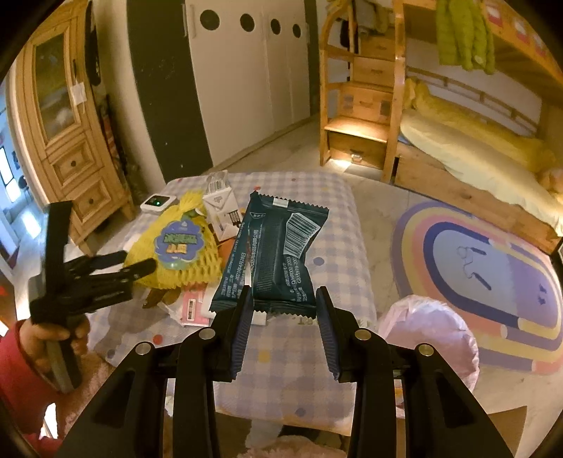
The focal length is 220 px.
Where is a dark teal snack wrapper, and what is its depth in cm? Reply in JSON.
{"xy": [278, 229], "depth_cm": 12.0}
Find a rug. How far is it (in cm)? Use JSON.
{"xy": [450, 256], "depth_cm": 77.3}
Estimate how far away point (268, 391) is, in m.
0.177
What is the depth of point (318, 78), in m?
2.053
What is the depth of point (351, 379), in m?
0.062
